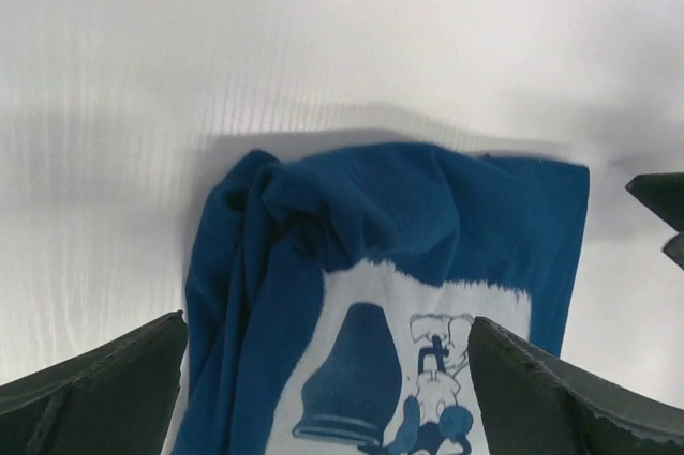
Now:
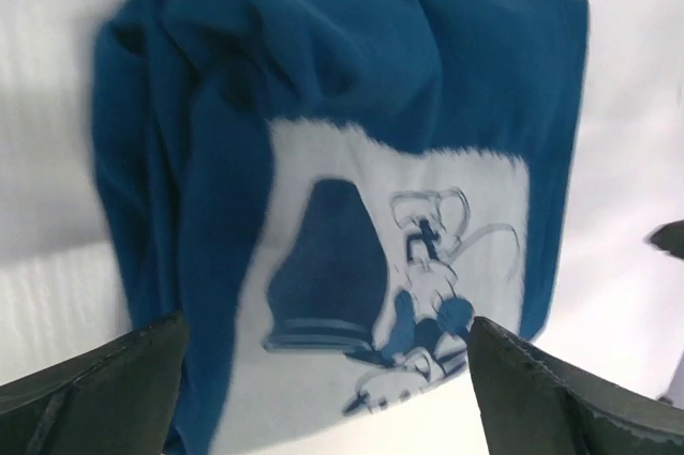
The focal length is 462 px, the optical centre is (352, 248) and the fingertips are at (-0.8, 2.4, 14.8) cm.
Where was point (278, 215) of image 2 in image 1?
[321, 333]
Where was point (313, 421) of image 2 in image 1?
out of view
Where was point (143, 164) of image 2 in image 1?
[226, 284]
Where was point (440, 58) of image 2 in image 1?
[459, 218]
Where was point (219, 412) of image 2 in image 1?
out of view
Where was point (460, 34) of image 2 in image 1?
[478, 197]
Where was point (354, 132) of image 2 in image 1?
[386, 266]
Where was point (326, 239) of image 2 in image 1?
[354, 351]
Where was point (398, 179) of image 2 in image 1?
[418, 303]
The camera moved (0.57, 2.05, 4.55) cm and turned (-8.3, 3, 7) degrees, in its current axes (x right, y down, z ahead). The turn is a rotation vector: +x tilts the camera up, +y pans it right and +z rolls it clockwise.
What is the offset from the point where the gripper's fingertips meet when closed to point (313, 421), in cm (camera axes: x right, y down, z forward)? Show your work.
Match in image 1: out of view, so can't triangulate
Estimated depth ≈ 20.9 cm
Right of the camera = (x − centre x) × depth / focal length = (313 − 352) × 20.9 / 462 = -1.8 cm
Down from the camera = (y − centre y) × depth / focal length = (421 − 248) × 20.9 / 462 = 7.8 cm
Offset = (right, down, depth) − fingertips = (-1.8, 7.8, 20.9) − (-0.8, 2.4, 14.8) = (-1.0, 5.4, 6.1) cm
Between the fingers? no
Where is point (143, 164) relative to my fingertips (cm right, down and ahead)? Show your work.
Match in image 1: (226, 284)
Lens distortion: small
Corrected for the turn = (226, 284) rotated by (8.3, -3, -7) degrees = (201, 234)
Parallax in y = 234 − 164 = 70 px
Pixels from centre = 234 − 248 = -14 px
Depth = (focal length × move down − pixels from centre × move ahead) / parallax = (462 × 2.05 − (-14) × 4.55) / 70 = (947.1 − (-63.7)) / 70 = 1010.8 / 70 = 14.4 cm
Right of the camera = (x − centre x) × depth / focal length = (143 − 352) × 14.4 / 462 = -6.5 cm
Down from the camera = (y − centre y) × depth / focal length = (164 − 248) × 14.4 / 462 = -2.6 cm
Offset = (right, down, depth) − fingertips = (-6.5, -2.6, 14.4) − (-0.8, 2.4, 14.8) = (-5.7, -5.0, -0.4) cm
Between the fingers? no
